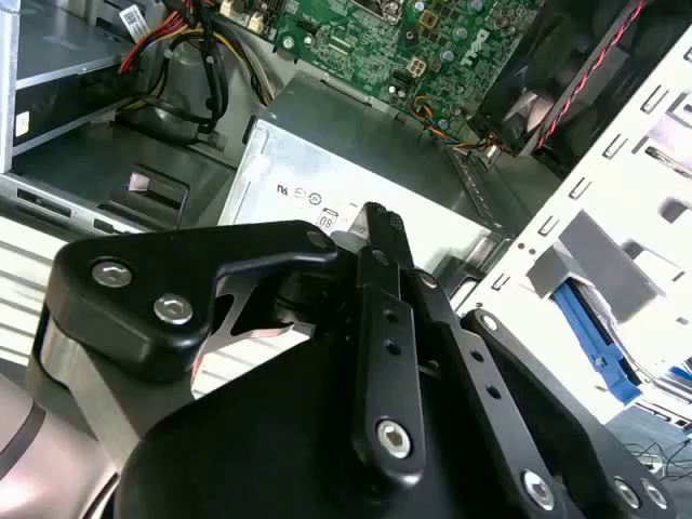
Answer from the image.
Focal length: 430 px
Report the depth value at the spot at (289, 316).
11.0cm
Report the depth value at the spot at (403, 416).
6.8cm
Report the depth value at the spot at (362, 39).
30.4cm
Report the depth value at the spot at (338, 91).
33.0cm
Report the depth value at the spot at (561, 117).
19.5cm
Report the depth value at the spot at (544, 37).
23.5cm
